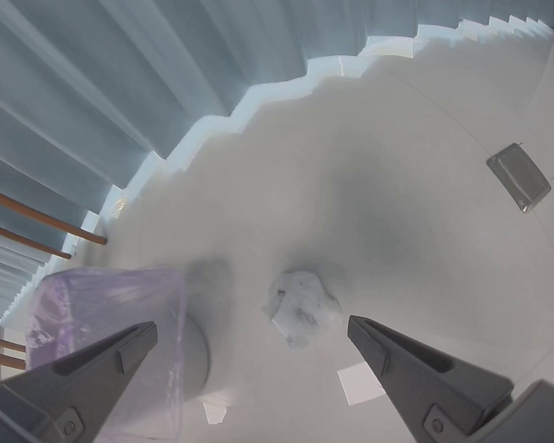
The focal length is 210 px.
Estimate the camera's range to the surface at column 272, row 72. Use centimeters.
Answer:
48.8
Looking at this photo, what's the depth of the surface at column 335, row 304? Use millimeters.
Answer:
273
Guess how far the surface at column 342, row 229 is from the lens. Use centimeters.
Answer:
31.9
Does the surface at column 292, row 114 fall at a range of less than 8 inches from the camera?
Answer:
no
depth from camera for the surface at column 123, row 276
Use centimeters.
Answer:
20.1
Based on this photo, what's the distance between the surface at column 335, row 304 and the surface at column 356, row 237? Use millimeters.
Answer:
103
